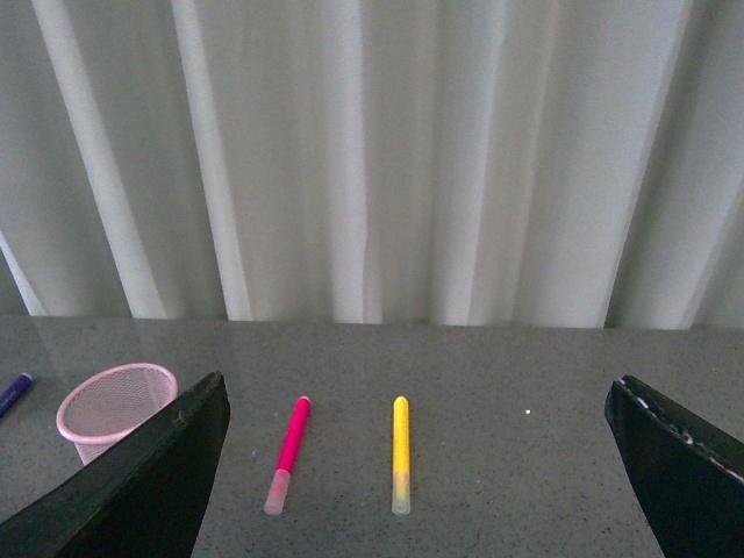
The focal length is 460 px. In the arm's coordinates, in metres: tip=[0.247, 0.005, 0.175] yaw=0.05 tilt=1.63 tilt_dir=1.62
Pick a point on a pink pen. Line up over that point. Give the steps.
Pink pen: pixel (277, 493)
Where the gripper would land: below the picture
Gap right in the picture ≈ -0.100 m
Gap up in the picture ≈ 0.201 m
Picture right, in the arm's axes = (cos(yaw), sin(yaw)) = (cos(0.05), sin(0.05)) = (0.999, 0.050)
Picture up, in the arm's axes = (-sin(yaw), cos(yaw)) = (-0.050, 0.999)
Move = gap right × picture right + gap up × picture up = -0.100 × (0.999, 0.050) + 0.201 × (-0.050, 0.999) = (-0.110, 0.196) m
New position = tip + move = (0.247, 0.005) + (-0.110, 0.196) = (0.137, 0.201) m
Distance to move = √((-0.110)² + 0.196²) = 0.225 m
Lined up before the move (within 0.02 m)? 0.225 ≥ 0.02, so no
